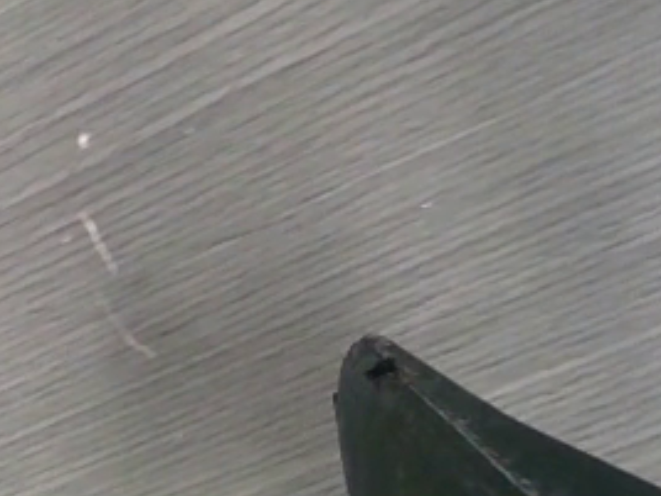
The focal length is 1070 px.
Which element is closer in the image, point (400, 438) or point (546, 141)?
point (400, 438)

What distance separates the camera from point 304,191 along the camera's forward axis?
0.242m

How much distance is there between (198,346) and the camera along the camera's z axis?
24.3cm

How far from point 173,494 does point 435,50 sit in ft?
0.375

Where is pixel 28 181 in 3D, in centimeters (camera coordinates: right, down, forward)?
(-7.3, -1.6, 25.1)

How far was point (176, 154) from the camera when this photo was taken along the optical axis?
247 millimetres

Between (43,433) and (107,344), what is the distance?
0.027m

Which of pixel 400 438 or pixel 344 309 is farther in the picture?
pixel 344 309

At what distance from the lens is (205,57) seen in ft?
0.813

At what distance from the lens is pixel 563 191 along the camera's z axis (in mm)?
235

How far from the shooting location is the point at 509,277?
23.5cm

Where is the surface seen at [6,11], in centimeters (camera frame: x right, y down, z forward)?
(-8.1, -5.9, 25.6)

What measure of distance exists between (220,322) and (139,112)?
5.3 cm

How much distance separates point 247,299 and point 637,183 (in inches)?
3.31

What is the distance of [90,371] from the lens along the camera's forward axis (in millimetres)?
246

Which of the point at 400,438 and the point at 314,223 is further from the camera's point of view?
the point at 314,223

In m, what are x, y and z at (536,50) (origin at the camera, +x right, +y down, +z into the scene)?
(0.042, -0.042, 0.238)

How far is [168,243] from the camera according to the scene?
0.245m

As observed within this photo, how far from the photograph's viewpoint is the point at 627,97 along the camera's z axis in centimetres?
23.5

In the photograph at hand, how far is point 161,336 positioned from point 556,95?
3.94 inches

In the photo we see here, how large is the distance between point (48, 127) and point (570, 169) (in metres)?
0.119
